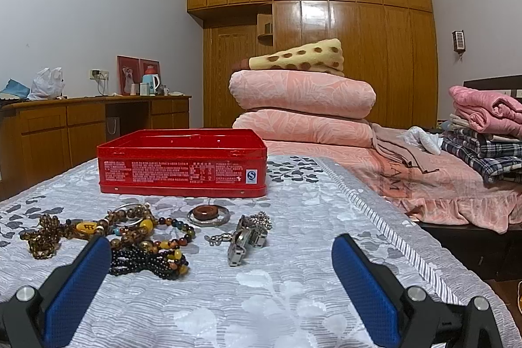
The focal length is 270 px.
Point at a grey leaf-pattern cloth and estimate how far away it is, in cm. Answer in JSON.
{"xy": [243, 335], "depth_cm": 13.3}
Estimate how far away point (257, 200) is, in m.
0.363
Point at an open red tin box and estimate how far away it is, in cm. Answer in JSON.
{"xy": [181, 168], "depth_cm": 36.3}
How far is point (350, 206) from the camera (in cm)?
32.8
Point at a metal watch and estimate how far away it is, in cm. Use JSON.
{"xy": [244, 240], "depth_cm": 21.9}
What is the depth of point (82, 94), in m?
2.229
